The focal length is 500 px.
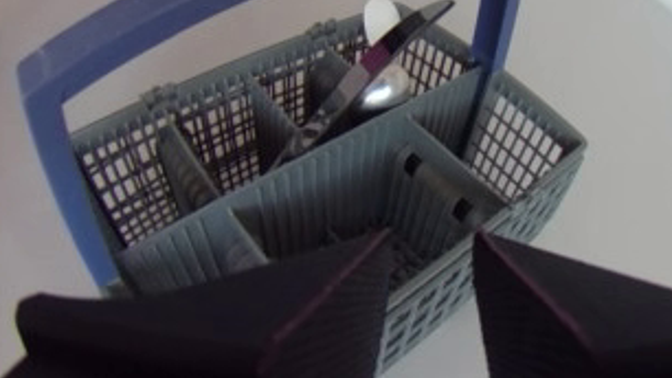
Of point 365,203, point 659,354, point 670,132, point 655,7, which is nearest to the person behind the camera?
point 659,354

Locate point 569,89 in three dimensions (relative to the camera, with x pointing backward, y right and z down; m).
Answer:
(-0.435, 0.223, -0.093)

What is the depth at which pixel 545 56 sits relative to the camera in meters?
0.466

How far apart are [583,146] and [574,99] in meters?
0.236

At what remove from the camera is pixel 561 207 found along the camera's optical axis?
0.349 meters

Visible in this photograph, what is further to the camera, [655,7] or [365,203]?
[655,7]

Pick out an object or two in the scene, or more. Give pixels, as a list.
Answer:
- basket [484,159]
- spoon [383,27]

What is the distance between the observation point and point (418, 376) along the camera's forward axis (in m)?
0.273

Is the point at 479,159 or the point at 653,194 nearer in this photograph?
the point at 479,159

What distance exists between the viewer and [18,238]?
1.019 feet

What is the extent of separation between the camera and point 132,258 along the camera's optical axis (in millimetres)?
189

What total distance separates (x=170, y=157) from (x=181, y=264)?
0.197 feet

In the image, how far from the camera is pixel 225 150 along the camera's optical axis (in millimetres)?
275

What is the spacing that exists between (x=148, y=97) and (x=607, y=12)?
560 mm

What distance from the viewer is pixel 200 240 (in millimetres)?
200

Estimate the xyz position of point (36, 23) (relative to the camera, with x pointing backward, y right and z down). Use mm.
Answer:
(-464, -345, -163)

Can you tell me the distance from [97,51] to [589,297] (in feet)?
0.399

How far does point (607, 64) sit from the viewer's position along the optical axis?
46.4 centimetres
